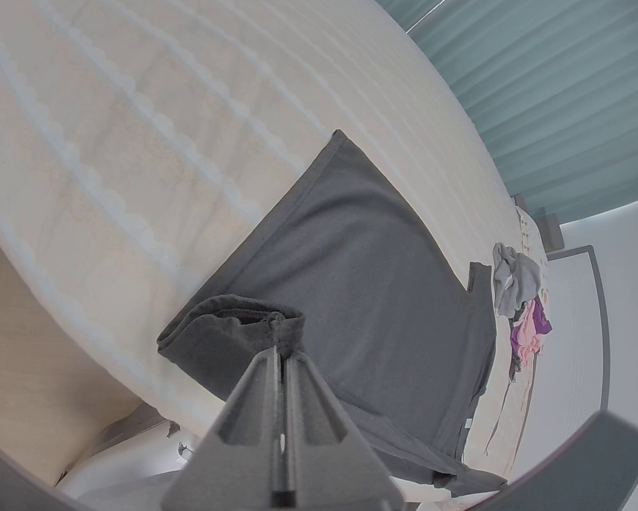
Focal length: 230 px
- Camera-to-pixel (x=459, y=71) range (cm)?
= 105.4
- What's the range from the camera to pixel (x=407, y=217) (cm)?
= 33.1
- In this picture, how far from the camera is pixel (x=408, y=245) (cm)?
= 32.1
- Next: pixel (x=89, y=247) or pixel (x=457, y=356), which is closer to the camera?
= pixel (x=89, y=247)
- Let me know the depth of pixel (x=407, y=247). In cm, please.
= 31.8
